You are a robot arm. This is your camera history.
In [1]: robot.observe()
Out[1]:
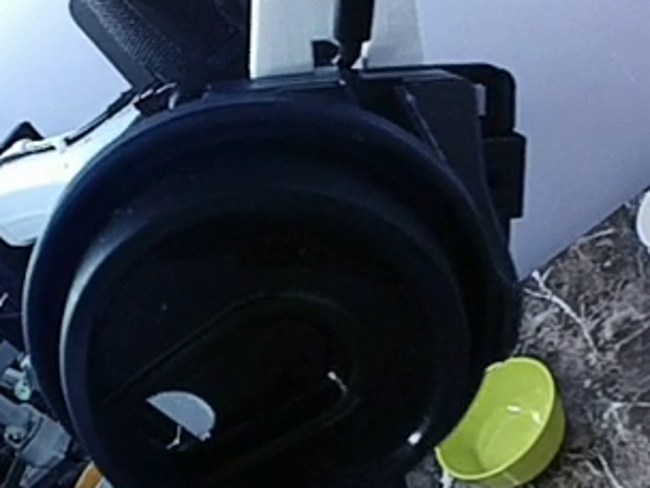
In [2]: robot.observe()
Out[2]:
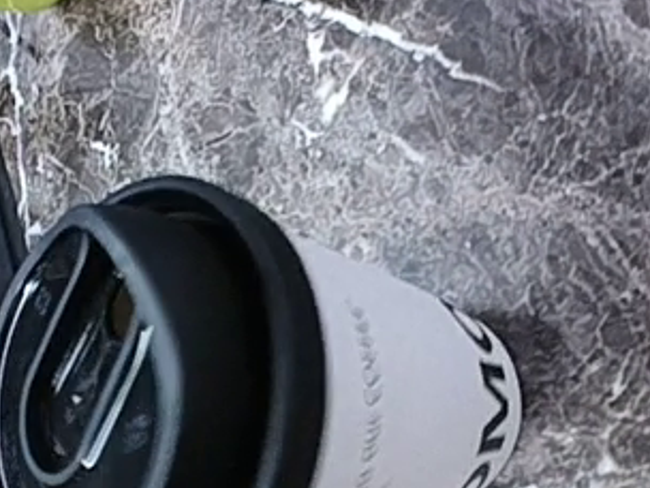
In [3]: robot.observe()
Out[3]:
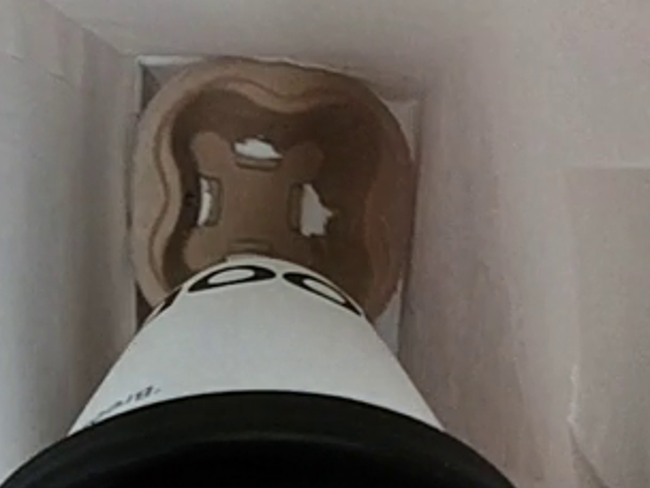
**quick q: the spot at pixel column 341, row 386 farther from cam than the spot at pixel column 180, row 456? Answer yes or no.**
yes

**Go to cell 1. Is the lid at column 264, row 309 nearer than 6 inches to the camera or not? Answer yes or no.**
yes

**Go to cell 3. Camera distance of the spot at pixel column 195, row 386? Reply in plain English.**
3.5 inches, roughly.

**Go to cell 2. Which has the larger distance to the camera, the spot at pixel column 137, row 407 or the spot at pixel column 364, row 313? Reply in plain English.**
The spot at pixel column 364, row 313.

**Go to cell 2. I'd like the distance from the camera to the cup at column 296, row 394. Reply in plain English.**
Its depth is about 4.2 inches.

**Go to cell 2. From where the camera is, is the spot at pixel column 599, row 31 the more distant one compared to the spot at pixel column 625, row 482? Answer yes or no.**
yes

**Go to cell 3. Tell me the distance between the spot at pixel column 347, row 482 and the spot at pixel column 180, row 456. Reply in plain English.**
Roughly 0.7 inches.

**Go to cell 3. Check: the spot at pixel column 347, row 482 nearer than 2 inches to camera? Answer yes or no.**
no

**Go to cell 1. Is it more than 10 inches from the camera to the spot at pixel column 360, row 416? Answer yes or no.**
no

